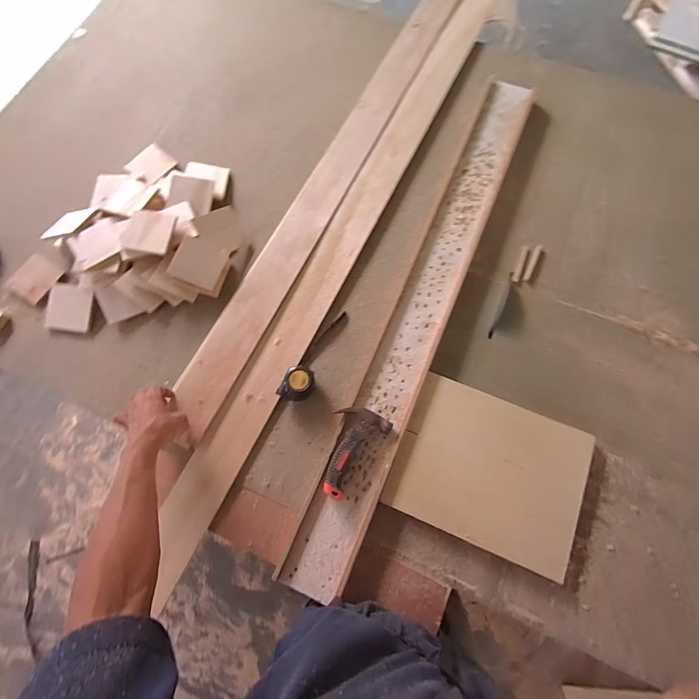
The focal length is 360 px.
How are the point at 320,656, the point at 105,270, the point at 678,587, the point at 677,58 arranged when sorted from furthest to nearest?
1. the point at 677,58
2. the point at 105,270
3. the point at 678,587
4. the point at 320,656

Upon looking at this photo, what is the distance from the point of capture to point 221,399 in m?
0.670

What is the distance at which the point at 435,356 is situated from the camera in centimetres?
68.2

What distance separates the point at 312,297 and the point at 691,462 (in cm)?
74.2

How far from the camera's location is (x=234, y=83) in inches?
34.45

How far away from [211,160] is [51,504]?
1409mm

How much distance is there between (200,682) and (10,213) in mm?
1460

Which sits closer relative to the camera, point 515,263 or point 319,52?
point 515,263

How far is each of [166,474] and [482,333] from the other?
2.128ft

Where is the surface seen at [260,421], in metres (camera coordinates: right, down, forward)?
(-0.167, 0.135, 0.669)

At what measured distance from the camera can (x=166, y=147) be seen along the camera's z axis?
2.734ft

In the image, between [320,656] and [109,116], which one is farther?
[109,116]

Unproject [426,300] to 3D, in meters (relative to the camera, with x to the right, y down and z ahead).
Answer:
(0.153, -0.098, 0.714)

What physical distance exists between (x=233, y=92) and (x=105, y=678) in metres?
1.053

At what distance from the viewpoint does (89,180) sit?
87.9 cm

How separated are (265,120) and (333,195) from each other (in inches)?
10.91

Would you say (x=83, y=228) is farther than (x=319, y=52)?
No

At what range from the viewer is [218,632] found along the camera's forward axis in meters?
1.211

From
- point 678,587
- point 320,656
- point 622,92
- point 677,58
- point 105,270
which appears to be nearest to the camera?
point 320,656

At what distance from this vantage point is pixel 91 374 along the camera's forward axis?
2.342ft

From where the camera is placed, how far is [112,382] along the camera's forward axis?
0.708 meters

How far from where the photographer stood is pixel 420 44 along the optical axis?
2.949ft

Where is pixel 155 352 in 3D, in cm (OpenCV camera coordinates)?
(-39.2, 0.7, 72.3)
